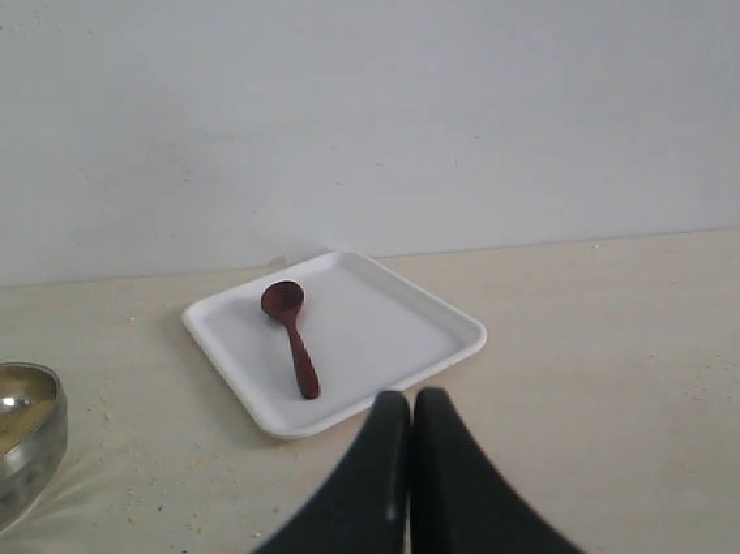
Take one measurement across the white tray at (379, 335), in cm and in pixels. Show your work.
True size: about 19.5 cm
Opposite edges: (228, 382), (418, 286)
Size in pixels = sqrt((418 - 228)^2 + (382 - 286)^2) = 213 px
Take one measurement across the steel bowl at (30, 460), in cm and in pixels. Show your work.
True size: about 9.3 cm
Opposite edges: (33, 364), (33, 501)
Size in pixels = 501 - 364 = 137 px
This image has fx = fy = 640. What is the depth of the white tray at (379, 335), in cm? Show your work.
Distance from the camera = focal length * true size / size in pixels = 640 * 19.5 / 213 = 58.6 cm
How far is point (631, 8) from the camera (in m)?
0.577
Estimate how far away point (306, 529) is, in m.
0.072
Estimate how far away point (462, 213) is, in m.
0.679
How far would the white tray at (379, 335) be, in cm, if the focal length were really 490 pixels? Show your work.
Distance from the camera = focal length * true size / size in pixels = 490 * 19.5 / 213 = 44.9 cm
